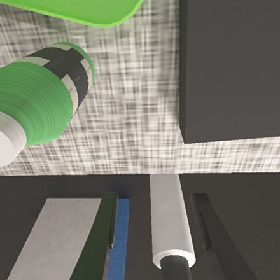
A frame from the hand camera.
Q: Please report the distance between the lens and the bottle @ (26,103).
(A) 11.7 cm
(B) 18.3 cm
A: A
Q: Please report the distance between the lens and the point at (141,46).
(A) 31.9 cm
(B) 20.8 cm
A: B
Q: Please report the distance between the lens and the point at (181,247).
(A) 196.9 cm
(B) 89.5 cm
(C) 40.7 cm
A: C
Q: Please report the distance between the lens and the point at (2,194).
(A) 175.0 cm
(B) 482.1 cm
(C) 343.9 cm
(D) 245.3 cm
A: A
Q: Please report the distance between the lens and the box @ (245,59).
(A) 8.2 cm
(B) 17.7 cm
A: B
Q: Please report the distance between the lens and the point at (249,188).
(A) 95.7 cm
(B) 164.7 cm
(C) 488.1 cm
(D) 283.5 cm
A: B
